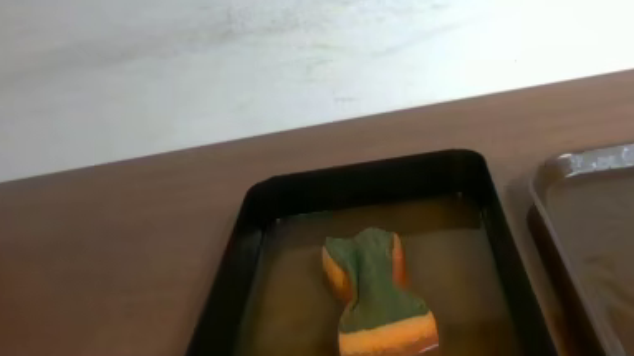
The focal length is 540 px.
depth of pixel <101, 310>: 0.410 metres
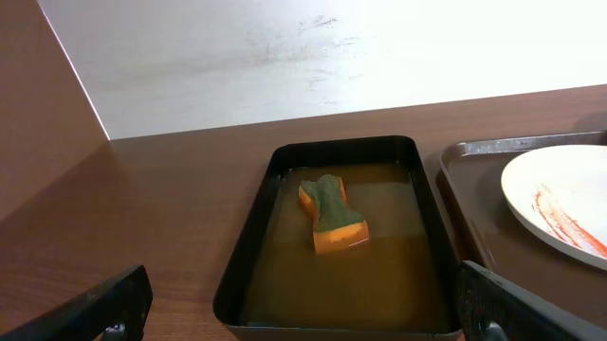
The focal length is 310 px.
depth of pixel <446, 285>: 0.253 metres
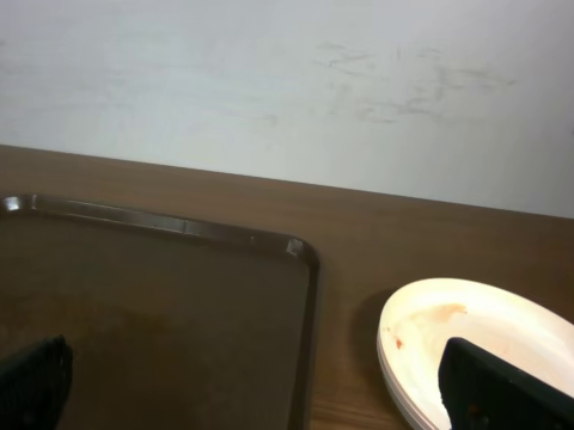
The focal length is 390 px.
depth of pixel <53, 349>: 0.084 metres
